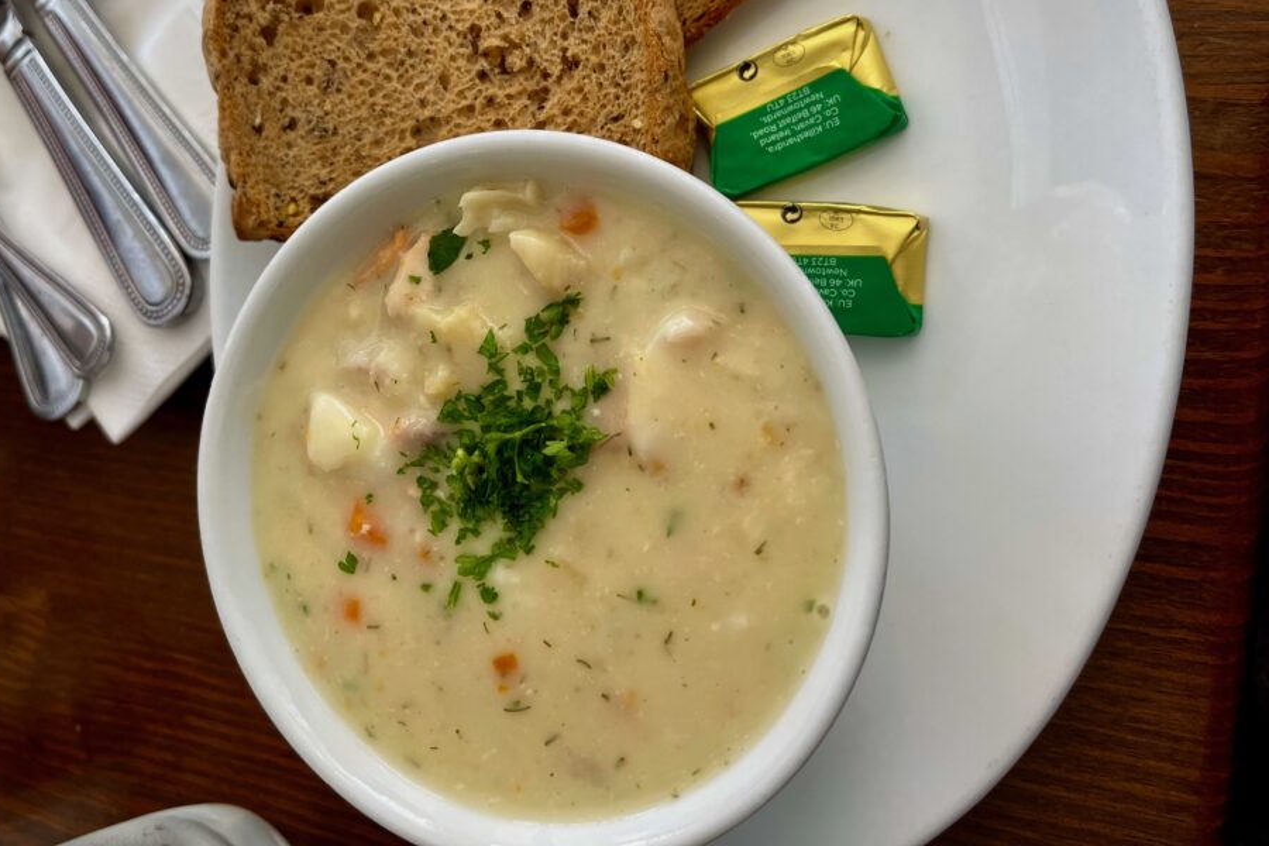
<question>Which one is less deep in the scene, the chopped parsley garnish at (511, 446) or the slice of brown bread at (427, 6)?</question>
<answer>The chopped parsley garnish.</answer>
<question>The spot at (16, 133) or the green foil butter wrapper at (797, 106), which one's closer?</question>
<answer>The green foil butter wrapper at (797, 106).</answer>
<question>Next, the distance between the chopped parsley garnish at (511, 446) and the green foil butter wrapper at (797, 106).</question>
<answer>10.1 centimetres.</answer>
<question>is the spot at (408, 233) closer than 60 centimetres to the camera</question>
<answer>Yes.</answer>
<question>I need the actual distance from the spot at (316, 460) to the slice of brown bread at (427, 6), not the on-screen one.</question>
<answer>10.8 centimetres.</answer>
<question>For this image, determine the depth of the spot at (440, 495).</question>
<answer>37.1 centimetres.</answer>
